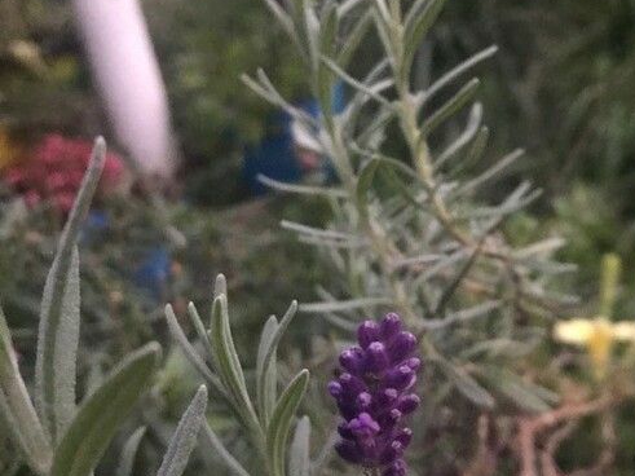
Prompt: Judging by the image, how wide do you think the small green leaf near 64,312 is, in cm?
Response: Just about 0.5cm.

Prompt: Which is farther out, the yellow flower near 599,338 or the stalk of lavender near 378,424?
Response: That would be the yellow flower.

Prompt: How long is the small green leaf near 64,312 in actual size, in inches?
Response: About 1.7in, I think.

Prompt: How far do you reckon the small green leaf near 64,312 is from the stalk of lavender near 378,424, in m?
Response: About 0.052m apart.

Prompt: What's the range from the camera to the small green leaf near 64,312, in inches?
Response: 9.0in from the camera.

